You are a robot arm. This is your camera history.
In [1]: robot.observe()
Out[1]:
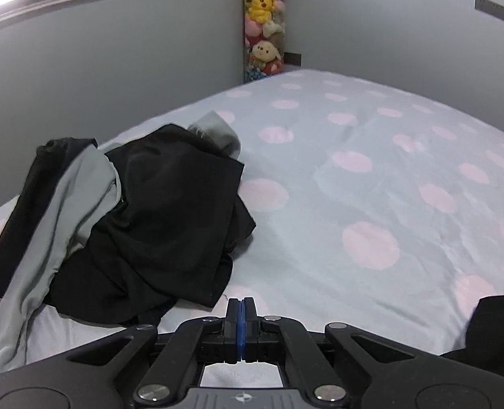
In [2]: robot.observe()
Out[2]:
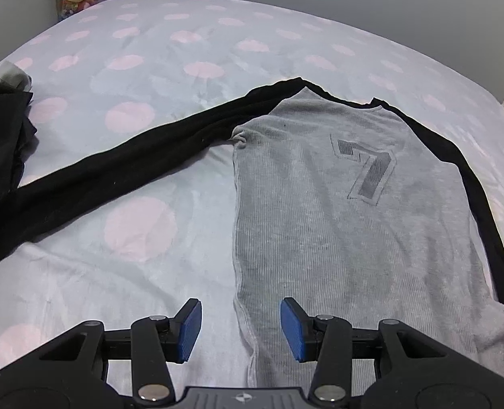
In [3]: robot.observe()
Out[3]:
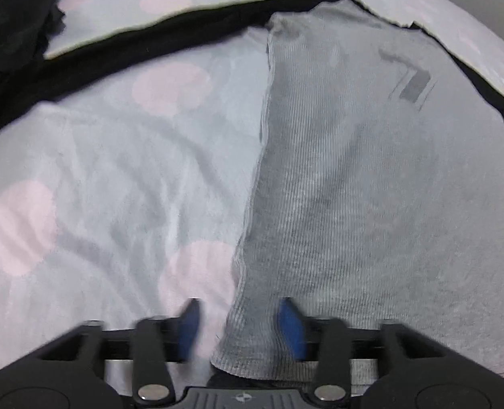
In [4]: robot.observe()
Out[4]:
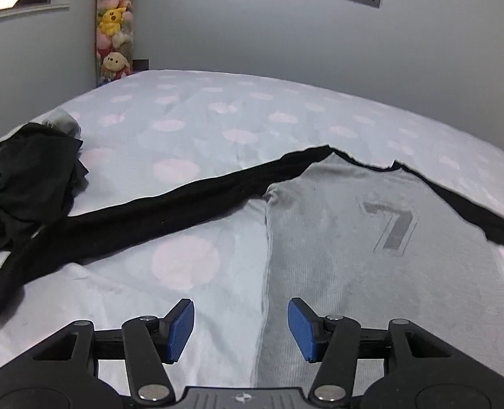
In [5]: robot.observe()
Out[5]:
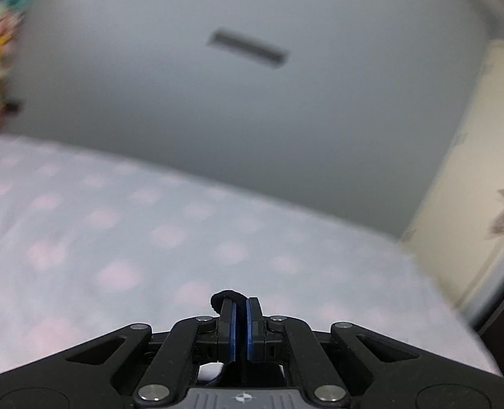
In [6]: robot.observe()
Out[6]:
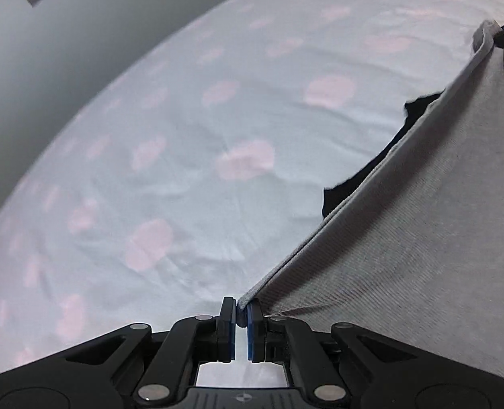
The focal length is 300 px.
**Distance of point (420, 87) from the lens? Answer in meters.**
I'd estimate 0.298 m.

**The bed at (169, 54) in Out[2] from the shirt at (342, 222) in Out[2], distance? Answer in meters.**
roughly 0.436 m

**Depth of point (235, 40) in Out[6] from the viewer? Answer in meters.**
Close to 0.566 m.

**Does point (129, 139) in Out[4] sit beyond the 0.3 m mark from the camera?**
Yes.

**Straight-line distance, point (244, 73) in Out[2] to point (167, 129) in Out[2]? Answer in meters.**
approx 0.219 m

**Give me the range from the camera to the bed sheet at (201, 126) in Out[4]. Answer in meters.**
I'd say 0.582 m.

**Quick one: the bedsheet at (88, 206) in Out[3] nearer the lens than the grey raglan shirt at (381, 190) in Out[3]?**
Yes.

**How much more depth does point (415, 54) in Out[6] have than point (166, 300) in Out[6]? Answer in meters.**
That's about 0.066 m.

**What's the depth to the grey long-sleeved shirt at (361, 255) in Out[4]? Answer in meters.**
The grey long-sleeved shirt at (361, 255) in Out[4] sits about 0.332 m away.

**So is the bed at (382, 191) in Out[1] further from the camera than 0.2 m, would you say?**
Yes.

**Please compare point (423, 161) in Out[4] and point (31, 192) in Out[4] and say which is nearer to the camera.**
Point (31, 192) in Out[4] is nearer the lens.

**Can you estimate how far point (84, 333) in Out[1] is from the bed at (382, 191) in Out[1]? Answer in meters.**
About 0.399 m apart.

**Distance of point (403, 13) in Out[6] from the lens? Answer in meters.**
Maybe 0.407 m.

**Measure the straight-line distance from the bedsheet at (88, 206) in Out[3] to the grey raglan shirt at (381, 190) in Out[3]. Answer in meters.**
Straight line: 0.214 m.

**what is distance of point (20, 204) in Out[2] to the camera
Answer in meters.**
Estimated at 0.243 m.

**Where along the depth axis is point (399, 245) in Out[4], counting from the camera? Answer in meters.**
It's roughly 0.357 m from the lens.

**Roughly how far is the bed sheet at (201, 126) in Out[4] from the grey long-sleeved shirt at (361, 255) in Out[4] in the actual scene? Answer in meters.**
Somewhere around 0.401 m.

